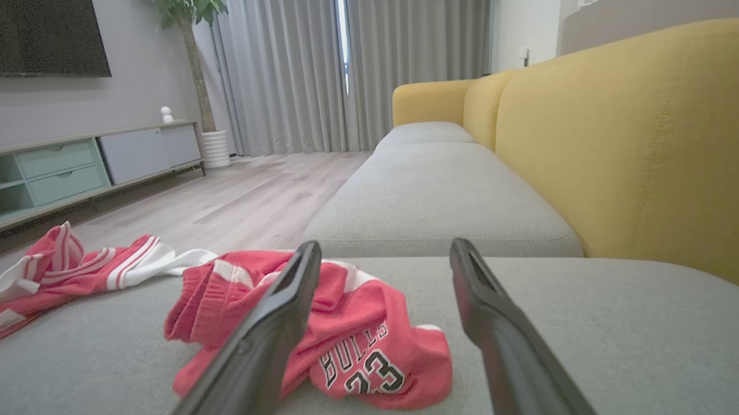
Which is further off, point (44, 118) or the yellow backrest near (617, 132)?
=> point (44, 118)
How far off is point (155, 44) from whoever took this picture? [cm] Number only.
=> 291.8
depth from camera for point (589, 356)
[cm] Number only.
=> 24.6
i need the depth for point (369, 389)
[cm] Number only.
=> 20.7
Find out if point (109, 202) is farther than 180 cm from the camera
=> Yes
